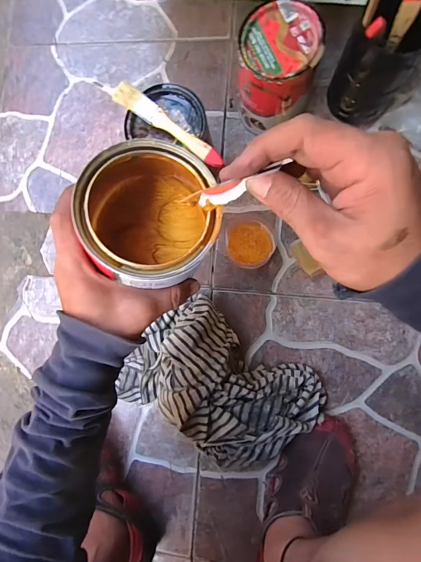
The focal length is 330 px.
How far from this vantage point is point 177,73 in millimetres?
542

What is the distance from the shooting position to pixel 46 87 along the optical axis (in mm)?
570

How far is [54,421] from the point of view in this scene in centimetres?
24.5

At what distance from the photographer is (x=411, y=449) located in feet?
1.588

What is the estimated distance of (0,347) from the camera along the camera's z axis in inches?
21.93

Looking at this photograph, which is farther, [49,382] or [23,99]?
[23,99]

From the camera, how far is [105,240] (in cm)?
29.8

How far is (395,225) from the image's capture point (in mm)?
155

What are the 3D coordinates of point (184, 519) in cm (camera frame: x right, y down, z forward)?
(-3.9, 35.8, 50.9)

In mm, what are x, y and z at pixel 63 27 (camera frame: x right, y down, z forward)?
(-265, -456, 580)

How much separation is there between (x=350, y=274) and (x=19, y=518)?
0.270 metres

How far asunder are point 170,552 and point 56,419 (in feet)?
1.321

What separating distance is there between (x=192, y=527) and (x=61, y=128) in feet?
2.217

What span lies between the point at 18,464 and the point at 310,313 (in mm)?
396

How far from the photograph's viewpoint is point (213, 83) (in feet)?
1.754

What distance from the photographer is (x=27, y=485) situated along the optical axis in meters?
0.236

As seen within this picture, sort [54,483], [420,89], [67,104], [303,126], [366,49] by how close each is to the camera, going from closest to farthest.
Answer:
[303,126] < [54,483] < [366,49] < [420,89] < [67,104]

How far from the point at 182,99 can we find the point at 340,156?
1.012 ft

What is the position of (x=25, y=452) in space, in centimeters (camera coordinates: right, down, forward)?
(-13.5, 12.5, 24.2)

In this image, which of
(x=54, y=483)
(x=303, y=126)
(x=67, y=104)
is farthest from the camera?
(x=67, y=104)

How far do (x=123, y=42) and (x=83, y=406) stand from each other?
598 mm

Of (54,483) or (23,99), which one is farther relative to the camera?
(23,99)

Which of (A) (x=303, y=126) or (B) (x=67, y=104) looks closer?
(A) (x=303, y=126)
